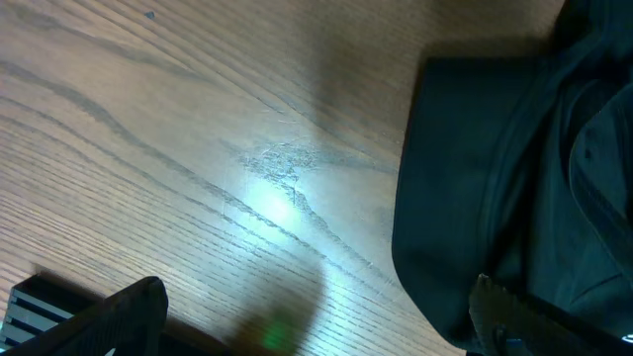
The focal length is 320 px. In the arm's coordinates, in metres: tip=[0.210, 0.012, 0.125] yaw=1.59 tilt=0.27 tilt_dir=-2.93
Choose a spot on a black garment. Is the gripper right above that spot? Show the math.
Black garment: at (515, 198)
Where the gripper would land: (327, 188)
Offset right in the image ≈ 0.131 m
Offset up in the image ≈ -0.003 m
Image right, in the arm's axes = (cos(yaw), sin(yaw)) = (cos(1.59), sin(1.59)) = (-0.019, 1.000)
Image up, in the arm's axes = (-sin(yaw), cos(yaw)) = (-1.000, -0.019)
Move = offset right * image right + offset up * image up = 0.131 * (-0.019, 1.000) + (-0.003) * (-1.000, -0.019) = (0.001, 0.131) m
Goal = tip + move = (0.210, 0.012) + (0.001, 0.131) = (0.211, 0.143) m
Distance to move = sqrt(0.001^2 + 0.131^2) = 0.131 m
Lined up (within 0.02 m)? 0.131 >= 0.02, so no
